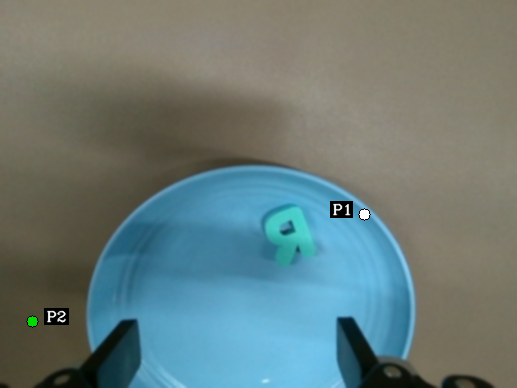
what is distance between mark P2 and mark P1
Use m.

That's roughly 0.225 m.

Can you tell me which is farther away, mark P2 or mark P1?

That's mark P2.

